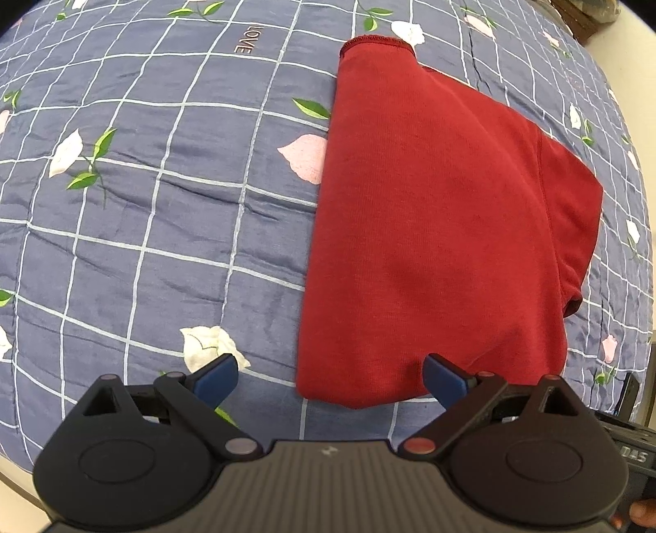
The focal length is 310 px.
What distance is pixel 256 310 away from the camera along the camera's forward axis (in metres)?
0.209

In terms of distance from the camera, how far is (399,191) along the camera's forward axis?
174 millimetres

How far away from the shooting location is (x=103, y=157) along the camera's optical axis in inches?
7.48

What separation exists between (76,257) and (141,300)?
0.077 meters

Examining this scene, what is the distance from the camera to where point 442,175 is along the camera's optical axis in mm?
179

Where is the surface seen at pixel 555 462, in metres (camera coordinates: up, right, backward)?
(-0.038, 0.048, -0.044)

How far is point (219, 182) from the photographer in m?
0.212

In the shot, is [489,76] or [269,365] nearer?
[269,365]

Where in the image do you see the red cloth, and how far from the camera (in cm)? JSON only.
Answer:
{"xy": [443, 230], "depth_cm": 17.4}

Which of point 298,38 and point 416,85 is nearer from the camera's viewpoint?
point 416,85

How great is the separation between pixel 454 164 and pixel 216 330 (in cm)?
19.9

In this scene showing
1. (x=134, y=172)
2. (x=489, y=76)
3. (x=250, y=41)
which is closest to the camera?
(x=134, y=172)

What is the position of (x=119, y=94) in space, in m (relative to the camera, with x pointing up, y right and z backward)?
(0.184, -0.205, -0.197)

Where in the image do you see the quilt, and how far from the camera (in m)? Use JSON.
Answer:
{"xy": [164, 205], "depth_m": 0.202}

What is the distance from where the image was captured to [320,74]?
23.5 cm

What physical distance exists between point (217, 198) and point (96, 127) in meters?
0.155

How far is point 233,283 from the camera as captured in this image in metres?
0.208

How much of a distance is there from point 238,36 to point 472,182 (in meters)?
0.271

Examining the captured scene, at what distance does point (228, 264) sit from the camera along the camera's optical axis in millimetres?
210
